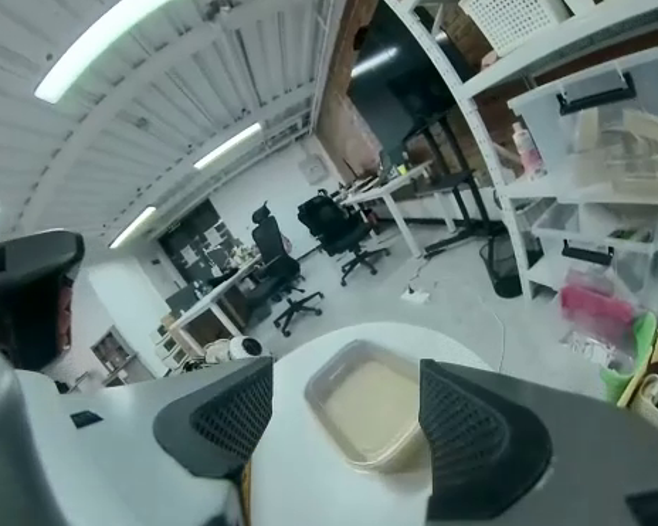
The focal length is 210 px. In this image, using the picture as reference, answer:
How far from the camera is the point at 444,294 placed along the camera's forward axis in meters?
1.286

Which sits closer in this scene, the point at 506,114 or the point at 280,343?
the point at 506,114

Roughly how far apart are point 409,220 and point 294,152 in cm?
324.2

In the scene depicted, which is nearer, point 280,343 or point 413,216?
point 280,343

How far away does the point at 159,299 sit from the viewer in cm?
389.3

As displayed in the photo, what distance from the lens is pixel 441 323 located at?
1.092m

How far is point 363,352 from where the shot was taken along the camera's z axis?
0.297m

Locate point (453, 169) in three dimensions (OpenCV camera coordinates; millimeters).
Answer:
(1096, -833, 1648)

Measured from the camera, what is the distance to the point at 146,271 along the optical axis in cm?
392.0

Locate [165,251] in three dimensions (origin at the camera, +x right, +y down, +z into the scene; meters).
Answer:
(-4.090, -0.266, 4.695)

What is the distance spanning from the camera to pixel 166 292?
13.781 feet

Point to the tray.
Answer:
(373, 413)

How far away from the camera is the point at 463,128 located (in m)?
1.288

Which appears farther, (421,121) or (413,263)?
(413,263)

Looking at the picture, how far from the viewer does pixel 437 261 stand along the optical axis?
5.480 feet

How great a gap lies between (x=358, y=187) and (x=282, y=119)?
91.30 inches

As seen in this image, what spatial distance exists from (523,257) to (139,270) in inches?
223.73

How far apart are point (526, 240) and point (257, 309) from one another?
319.7cm

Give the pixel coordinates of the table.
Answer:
(324,519)
